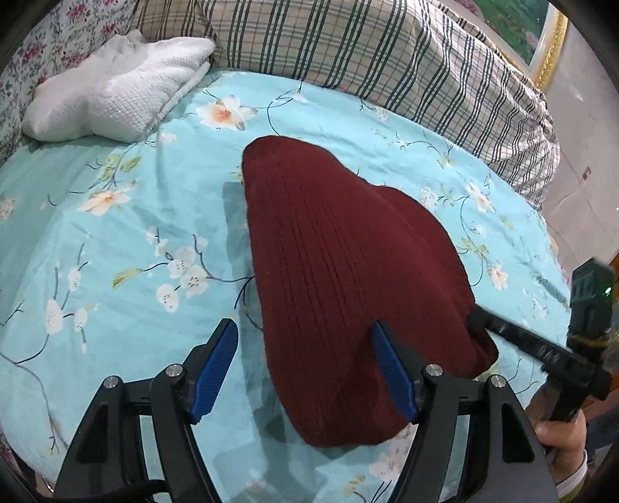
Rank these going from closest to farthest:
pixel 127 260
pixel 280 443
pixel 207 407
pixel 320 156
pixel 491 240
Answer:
pixel 207 407 → pixel 280 443 → pixel 127 260 → pixel 320 156 → pixel 491 240

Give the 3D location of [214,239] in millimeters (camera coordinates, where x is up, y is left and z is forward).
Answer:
(18, 80, 201)

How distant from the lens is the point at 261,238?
0.536 feet

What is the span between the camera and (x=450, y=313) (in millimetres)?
157

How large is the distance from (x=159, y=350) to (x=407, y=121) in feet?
2.063

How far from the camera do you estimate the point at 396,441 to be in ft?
0.463

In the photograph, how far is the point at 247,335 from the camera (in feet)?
0.537

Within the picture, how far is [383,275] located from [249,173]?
0.494ft

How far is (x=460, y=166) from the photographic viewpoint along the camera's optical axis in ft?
1.623

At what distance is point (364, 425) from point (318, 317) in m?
0.065

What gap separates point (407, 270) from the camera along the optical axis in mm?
152

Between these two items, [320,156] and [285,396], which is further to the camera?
[320,156]

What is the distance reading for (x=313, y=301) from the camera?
12.9cm

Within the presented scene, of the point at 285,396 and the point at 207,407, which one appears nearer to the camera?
the point at 207,407

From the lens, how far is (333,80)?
426 millimetres

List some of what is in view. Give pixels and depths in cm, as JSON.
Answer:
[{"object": "floral bedsheet", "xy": [116, 232], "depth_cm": 17.1}]

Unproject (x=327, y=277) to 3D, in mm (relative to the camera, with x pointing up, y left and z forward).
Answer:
(-10, -13, 134)

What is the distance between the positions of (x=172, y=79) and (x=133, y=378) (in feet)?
1.406
